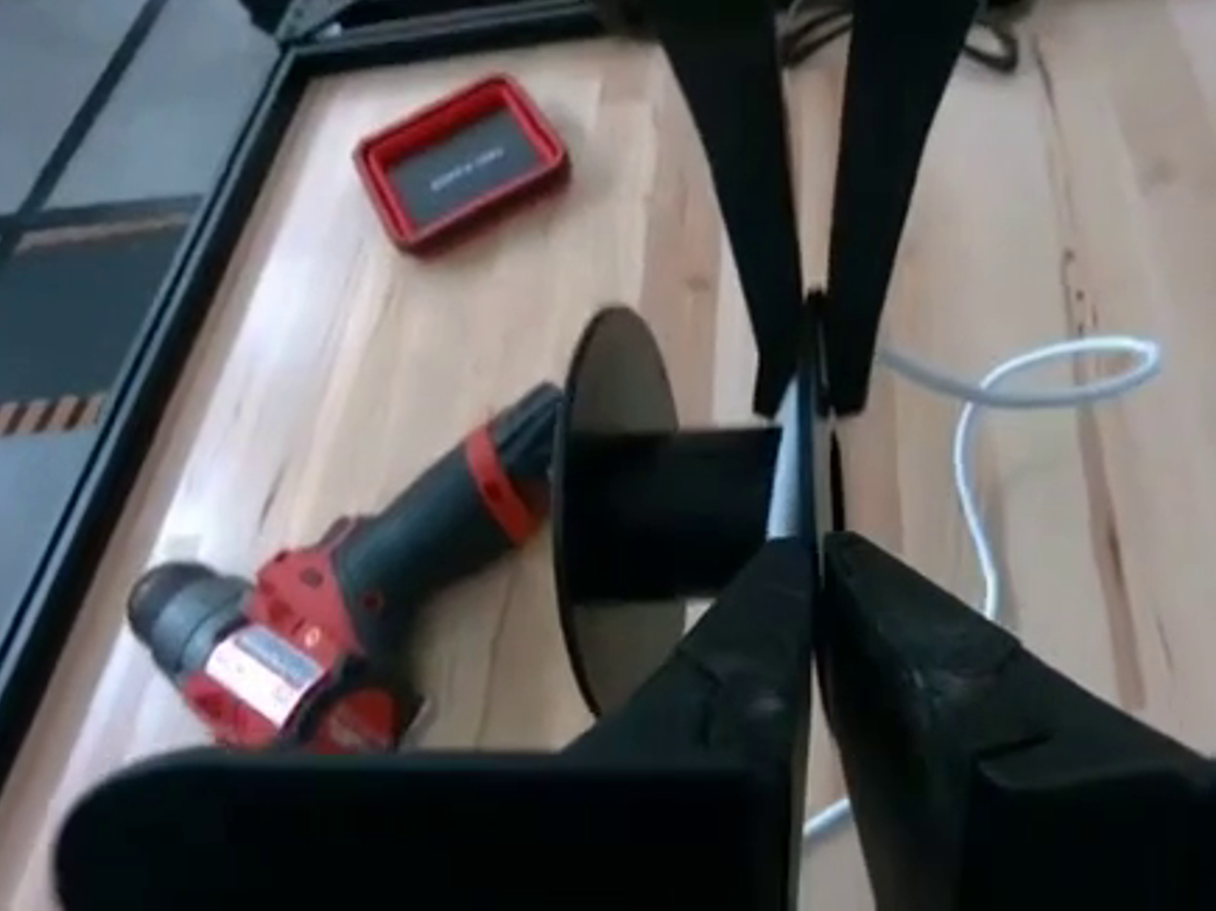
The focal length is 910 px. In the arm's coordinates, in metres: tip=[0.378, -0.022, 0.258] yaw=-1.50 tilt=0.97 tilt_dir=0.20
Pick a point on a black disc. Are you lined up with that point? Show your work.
Black disc: pixel (621, 632)
Going straight down, the gripper lands at: (894, 883)
Error right in the image ≈ -0.031 m
Error up in the image ≈ 0.004 m
Image right, in the arm's axes = (cos(yaw), sin(yaw)) = (cos(-1.50), sin(-1.50)) = (0.071, -0.997)
Image up, in the arm's axes = (-sin(yaw), cos(yaw)) = (0.997, 0.071)
Move = error right × image right + error up × image up = -0.031 × (0.071, -0.997) + 0.004 × (0.997, 0.071) = (0.002, 0.031) m
Goal = tip + move = (0.378, -0.022) + (0.002, 0.031) = (0.380, 0.009) m
Distance to move = √(0.002² + 0.031²) = 0.031 m
Lined up (within 0.02 m)? 0.031 ≥ 0.02, so no
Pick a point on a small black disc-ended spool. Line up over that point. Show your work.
Small black disc-ended spool: pixel (658, 487)
Going straight down, the gripper lands at: (894, 883)
Error right in the image ≈ -0.023 m
Error up in the image ≈ 0.022 m
Image right, in the arm's axes = (cos(yaw), sin(yaw)) = (cos(-1.50), sin(-1.50)) = (0.071, -0.997)
Image up, in the arm's axes = (-sin(yaw), cos(yaw)) = (0.997, 0.071)
Move = error right × image right + error up × image up = -0.023 × (0.071, -0.997) + 0.022 × (0.997, 0.071) = (0.020, 0.024) m
Goal = tip + move = (0.378, -0.022) + (0.020, 0.024) = (0.398, 0.002) m
Distance to move = √(0.020² + 0.024²) = 0.031 m
Already lined up (within 0.02 m)? 0.031 ≥ 0.02, so no
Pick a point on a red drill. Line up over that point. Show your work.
Red drill: pixel (280, 646)
Going straight down, the gripper lands at: (894, 883)
Error right in the image ≈ -0.228 m
Error up in the image ≈ 0.080 m
Image right, in the arm's axes = (cos(yaw), sin(yaw)) = (cos(-1.50), sin(-1.50)) = (0.071, -0.997)
Image up, in the arm's axes = (-sin(yaw), cos(yaw)) = (0.997, 0.071)
Move = error right × image right + error up × image up = -0.228 × (0.071, -0.997) + 0.080 × (0.997, 0.071) = (0.064, 0.233) m
Goal = tip + move = (0.378, -0.022) + (0.064, 0.233) = (0.442, 0.211) m
Distance to move = √(0.064² + 0.233²) = 0.242 m
Already lined up (within 0.02 m)? 0.242 ≥ 0.02, so no
